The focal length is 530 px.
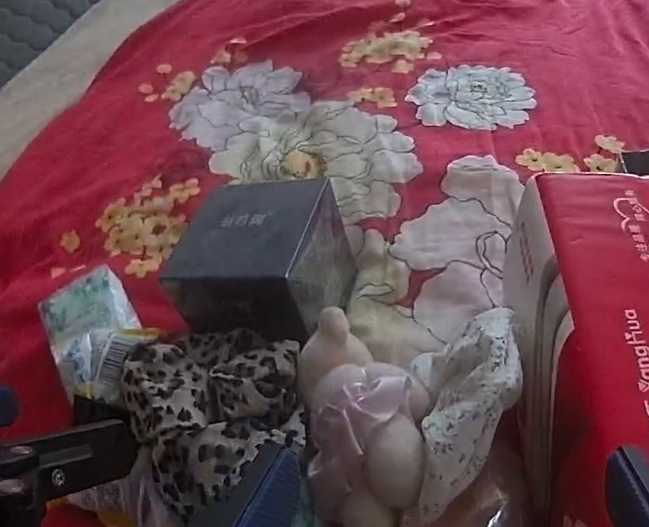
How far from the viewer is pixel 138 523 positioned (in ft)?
0.69

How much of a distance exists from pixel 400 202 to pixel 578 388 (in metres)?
0.20

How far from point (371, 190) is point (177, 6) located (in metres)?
0.46

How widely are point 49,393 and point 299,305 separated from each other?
0.18 metres

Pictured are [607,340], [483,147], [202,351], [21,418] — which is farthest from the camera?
[483,147]

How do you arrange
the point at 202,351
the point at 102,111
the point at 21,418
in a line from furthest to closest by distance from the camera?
the point at 102,111, the point at 21,418, the point at 202,351

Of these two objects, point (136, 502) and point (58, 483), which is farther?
point (136, 502)

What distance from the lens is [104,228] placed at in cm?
39.2

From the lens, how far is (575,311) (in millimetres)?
164

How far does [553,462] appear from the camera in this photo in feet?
0.52

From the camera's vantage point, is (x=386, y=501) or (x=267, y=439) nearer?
(x=386, y=501)

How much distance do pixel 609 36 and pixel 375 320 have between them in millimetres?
412

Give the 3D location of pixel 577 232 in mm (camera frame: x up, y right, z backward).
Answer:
(13, 95, -185)

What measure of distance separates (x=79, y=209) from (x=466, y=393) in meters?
0.36

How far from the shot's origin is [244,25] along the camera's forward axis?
0.59 metres

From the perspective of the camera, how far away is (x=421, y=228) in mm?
316

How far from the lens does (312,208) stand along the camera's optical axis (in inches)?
10.37

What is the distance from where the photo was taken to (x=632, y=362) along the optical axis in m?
0.15

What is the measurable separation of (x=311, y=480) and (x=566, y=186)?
15.7cm

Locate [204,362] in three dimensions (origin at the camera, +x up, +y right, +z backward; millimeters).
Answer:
(-44, -57, -243)

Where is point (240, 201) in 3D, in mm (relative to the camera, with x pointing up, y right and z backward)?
(34, -46, -285)

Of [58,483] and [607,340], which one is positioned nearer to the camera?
[58,483]

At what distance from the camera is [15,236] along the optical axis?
40.1cm
